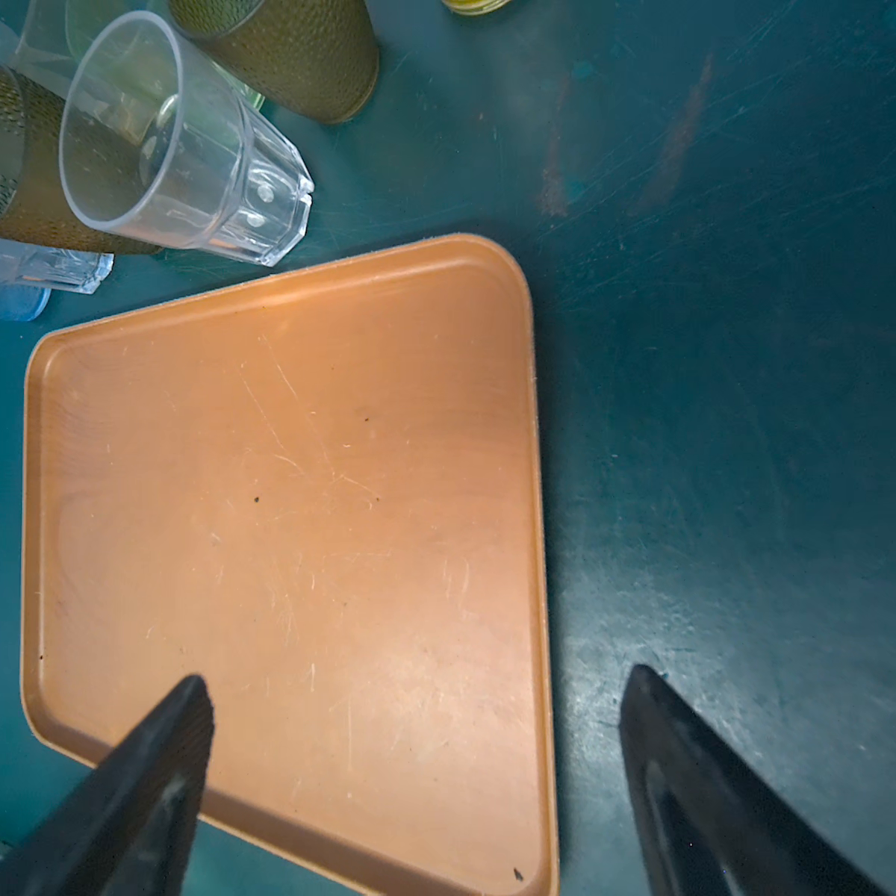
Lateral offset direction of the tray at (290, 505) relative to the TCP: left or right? left
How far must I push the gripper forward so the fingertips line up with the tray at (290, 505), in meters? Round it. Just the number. 0.16
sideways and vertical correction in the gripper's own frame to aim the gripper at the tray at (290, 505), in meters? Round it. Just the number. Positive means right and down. (-0.06, 0.07)
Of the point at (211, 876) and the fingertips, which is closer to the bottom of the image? the point at (211, 876)
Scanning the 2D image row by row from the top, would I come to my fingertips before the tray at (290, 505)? no
